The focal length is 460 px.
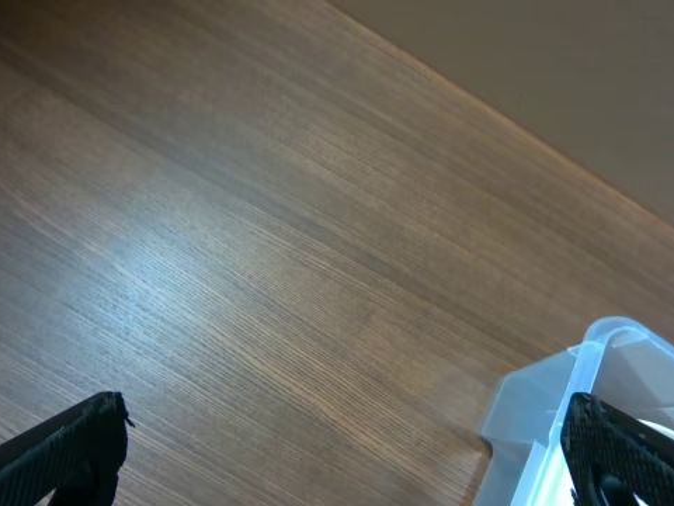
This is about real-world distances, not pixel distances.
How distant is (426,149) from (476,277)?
142mm

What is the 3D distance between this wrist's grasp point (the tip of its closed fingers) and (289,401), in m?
0.279

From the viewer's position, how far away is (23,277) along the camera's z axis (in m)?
0.357

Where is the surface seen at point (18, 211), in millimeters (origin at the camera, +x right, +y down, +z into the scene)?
(-259, -34, 375)

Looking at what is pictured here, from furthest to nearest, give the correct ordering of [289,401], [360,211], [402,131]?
[402,131]
[360,211]
[289,401]

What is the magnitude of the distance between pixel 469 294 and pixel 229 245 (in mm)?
221

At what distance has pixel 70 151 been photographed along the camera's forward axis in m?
0.401

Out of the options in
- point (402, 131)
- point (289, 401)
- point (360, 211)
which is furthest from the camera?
point (402, 131)

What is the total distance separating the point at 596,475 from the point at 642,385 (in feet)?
0.920

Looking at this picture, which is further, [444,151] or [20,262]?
[444,151]

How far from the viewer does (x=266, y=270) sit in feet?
1.291

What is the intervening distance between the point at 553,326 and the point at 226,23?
451 mm

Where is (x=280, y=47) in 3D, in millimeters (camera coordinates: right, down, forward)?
(-60, -217, 483)

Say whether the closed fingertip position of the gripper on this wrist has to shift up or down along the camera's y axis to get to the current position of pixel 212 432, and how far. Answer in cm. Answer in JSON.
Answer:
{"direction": "down", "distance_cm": 10.0}

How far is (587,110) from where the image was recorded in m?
0.443

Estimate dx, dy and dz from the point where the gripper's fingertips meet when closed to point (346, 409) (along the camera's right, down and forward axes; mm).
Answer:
(6, 91, 269)

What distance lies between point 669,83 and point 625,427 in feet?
1.399

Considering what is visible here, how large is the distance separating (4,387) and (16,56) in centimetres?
29.8

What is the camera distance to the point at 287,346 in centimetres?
37.4

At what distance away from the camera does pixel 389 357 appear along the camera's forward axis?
0.385 meters

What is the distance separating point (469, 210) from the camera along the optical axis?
452 mm

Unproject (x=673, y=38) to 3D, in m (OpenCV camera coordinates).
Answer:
(0.269, -0.171, 0.353)

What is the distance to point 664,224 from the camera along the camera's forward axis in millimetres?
490

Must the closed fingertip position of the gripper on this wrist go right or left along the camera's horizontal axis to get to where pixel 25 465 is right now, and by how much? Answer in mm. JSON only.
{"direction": "left", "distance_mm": 48}

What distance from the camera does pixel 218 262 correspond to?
0.389 m

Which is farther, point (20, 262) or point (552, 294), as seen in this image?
point (552, 294)

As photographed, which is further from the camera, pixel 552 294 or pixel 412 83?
pixel 412 83
